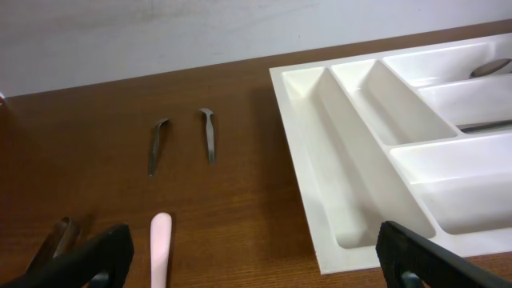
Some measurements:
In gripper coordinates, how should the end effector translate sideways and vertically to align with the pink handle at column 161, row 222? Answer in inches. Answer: 4.0 in to the left, 4.8 in down
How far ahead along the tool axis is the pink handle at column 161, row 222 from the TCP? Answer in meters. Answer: 0.138 m
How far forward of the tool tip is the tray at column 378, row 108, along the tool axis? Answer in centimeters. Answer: 30.7 cm
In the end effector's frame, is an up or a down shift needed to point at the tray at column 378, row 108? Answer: Down
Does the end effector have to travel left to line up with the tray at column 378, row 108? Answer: Nope
